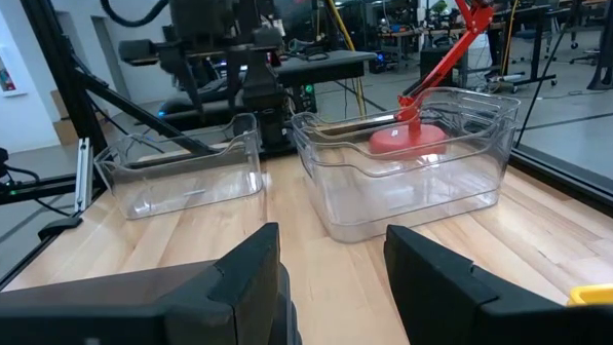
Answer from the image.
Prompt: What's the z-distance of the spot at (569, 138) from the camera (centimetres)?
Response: 261.7 centimetres

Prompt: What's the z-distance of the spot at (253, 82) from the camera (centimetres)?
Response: 64.5 centimetres

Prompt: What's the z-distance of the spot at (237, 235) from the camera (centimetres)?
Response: 44.4 centimetres

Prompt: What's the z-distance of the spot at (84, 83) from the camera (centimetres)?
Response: 62.4 centimetres

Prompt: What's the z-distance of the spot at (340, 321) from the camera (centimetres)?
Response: 28.8 centimetres

